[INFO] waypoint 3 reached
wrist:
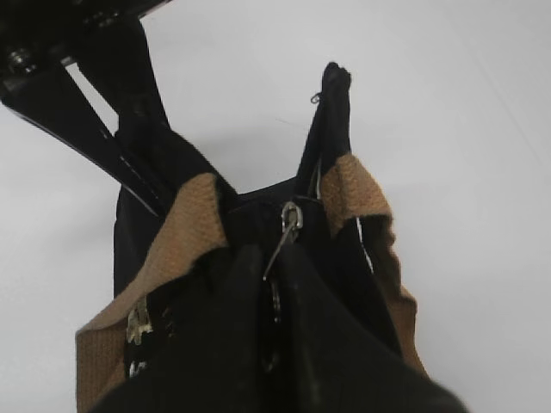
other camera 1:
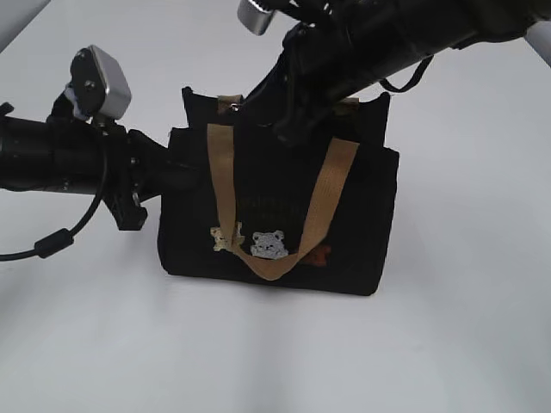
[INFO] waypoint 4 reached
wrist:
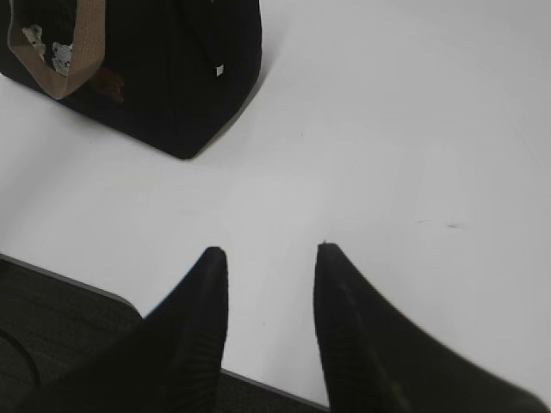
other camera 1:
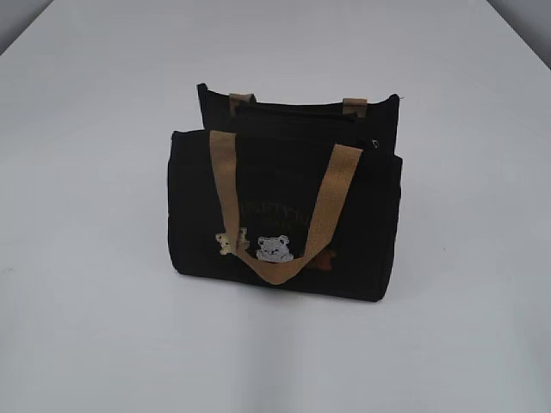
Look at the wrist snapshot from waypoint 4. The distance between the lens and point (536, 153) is 429 mm.
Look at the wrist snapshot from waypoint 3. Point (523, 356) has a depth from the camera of 316 mm.
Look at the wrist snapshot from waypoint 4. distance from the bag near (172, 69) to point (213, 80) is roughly 45 mm
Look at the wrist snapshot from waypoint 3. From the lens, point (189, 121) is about 369 mm away.
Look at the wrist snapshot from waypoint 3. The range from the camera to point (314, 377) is 62 mm.
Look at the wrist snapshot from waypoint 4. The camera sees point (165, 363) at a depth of 66 mm.
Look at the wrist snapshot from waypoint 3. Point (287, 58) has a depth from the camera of 413 mm.
